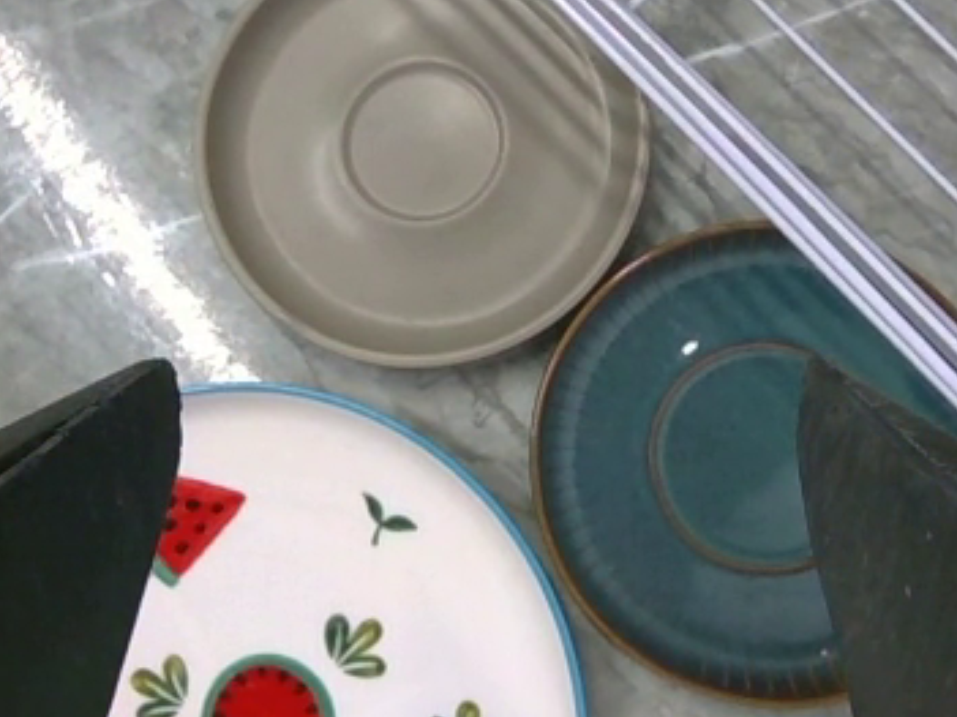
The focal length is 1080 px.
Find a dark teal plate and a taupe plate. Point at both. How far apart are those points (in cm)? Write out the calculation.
Dark teal plate: at (672, 396), depth: about 32.8 cm
Taupe plate: at (423, 159), depth: about 34.9 cm
Difference in the image plane: about 10.7 cm
Depth difference = 34.9 - 32.8 = 2.1 cm
Total distance = sqrt(difference in the image plane^2 + depth difference^2) = sqrt(10.7^2 + 2.1^2) = 10.9 cm
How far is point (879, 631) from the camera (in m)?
0.113
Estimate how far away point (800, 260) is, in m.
0.328
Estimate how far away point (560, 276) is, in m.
0.336
